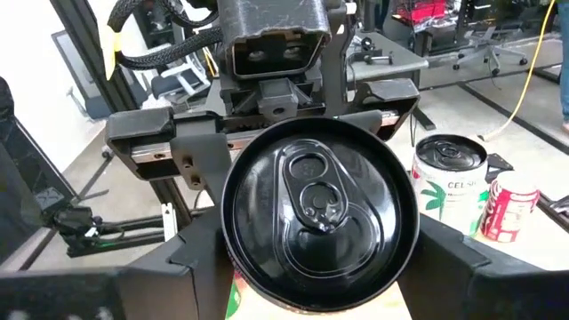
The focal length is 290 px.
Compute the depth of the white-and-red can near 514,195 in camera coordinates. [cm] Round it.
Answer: Somewhere near 46 cm.
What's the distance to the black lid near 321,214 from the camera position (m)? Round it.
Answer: Maybe 0.08 m.
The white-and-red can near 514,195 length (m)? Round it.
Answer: It measures roughly 0.13 m.
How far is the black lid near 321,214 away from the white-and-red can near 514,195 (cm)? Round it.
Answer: They're about 52 cm apart.
